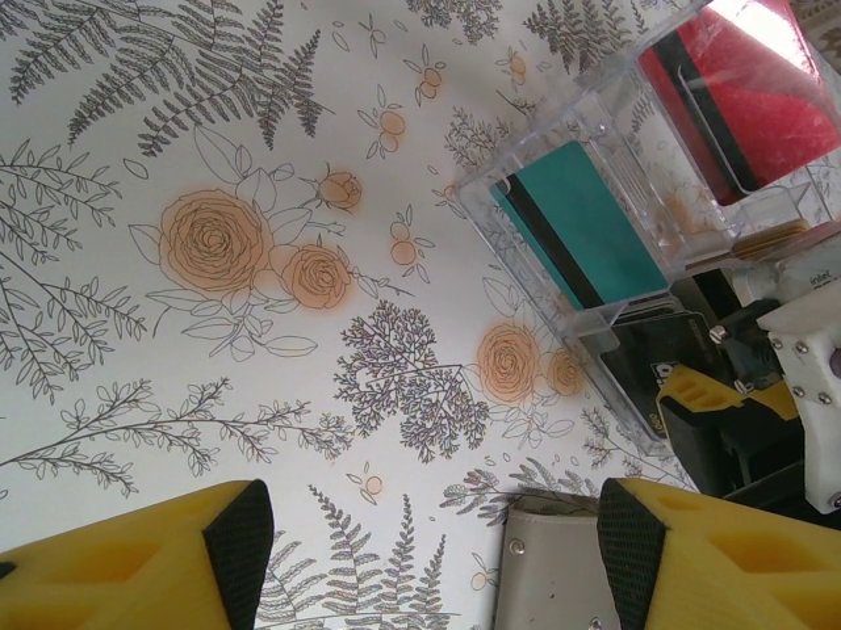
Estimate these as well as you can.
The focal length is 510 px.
required vertical gripper shift to the card holder at pixel [553, 578], wrist frame ... 5.7 in down
the teal credit card at pixel [599, 268] sideways distance from gripper ... 3.2 in right
the black VIP card at pixel [655, 344] lateral offset from jaws ... 4.5 in right
